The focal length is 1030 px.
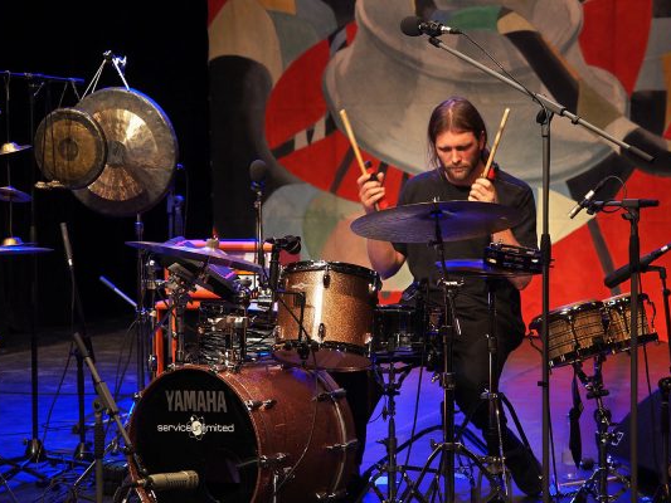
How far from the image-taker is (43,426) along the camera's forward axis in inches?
257

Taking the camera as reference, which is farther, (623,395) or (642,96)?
(642,96)

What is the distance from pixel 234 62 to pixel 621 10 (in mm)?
3720

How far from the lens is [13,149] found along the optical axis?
5776 mm

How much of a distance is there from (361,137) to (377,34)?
99 centimetres

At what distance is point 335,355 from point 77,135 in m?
2.21

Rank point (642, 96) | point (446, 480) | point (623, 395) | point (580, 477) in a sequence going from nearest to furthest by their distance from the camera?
point (446, 480)
point (580, 477)
point (623, 395)
point (642, 96)

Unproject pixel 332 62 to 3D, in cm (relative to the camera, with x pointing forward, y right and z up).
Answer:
(999, -2, 183)

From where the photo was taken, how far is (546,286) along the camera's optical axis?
382 centimetres

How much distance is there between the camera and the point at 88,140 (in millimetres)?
5605

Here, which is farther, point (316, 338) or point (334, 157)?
point (334, 157)

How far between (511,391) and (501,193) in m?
2.87

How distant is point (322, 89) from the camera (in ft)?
32.9

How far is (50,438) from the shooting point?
20.6 feet

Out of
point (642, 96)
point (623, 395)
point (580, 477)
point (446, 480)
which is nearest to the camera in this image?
point (446, 480)

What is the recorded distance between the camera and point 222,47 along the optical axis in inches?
406

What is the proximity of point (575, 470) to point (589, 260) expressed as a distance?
14.1 ft

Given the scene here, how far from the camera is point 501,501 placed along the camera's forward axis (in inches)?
177

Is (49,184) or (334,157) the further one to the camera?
(334,157)

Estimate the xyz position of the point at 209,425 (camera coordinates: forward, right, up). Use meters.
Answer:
(4.36, -0.53, -0.74)

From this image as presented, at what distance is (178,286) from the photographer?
4.91 meters

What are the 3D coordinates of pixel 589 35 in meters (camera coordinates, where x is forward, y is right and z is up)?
(9.27, 2.28, 1.94)

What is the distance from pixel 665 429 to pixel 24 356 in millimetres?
6464
